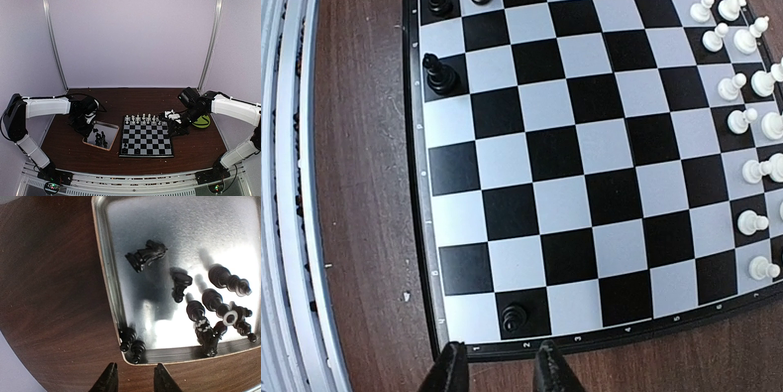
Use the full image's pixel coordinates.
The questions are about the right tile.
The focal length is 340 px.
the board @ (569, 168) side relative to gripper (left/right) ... right
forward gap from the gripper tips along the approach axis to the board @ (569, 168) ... 122 millimeters
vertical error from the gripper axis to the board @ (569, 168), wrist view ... up by 11 millimeters
